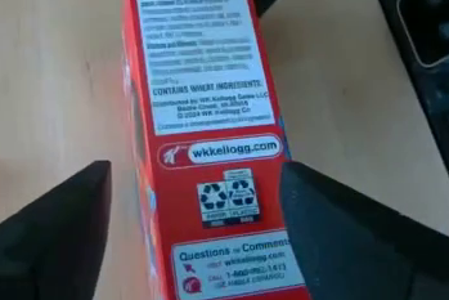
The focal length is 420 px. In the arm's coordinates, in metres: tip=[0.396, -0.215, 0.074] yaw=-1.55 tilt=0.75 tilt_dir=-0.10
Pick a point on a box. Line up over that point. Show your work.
Box: pixel (207, 139)
Spot straight below the gripper: (198, 186)
Offset right in the picture: about 0.003 m
Offset up in the picture: about 0.013 m
Picture right, in the arm's axes = (cos(yaw), sin(yaw)) = (cos(-1.55), sin(-1.55)) = (0.021, -1.000)
Picture up, in the arm's axes = (-sin(yaw), cos(yaw)) = (1.000, 0.021)
Move = offset right * picture right + offset up * picture up = 0.003 * (0.021, -1.000) + 0.013 * (1.000, 0.021) = (0.013, -0.003) m
Target = tip + move = (0.396, -0.215) + (0.013, -0.003) = (0.409, -0.218) m
Length of the move = sqrt(0.013^2 + (-0.003)^2) = 0.013 m
Lined up before moving (within 0.02 m)? 0.013 < 0.02, so yes
